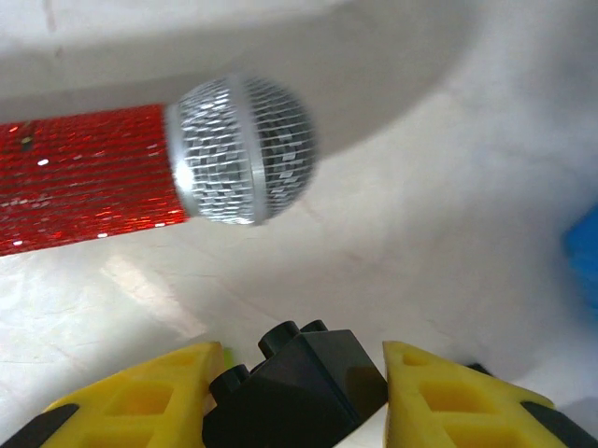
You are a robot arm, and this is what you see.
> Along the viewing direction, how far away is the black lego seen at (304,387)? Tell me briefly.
Close to 7.2 cm.
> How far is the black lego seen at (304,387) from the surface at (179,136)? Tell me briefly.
About 7.4 cm, straight-line.
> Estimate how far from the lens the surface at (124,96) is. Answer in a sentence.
I'd estimate 13.3 cm.
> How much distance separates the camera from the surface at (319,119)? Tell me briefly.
Somewhere near 15.6 cm.
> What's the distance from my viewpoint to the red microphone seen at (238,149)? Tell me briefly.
Close to 10.2 cm.
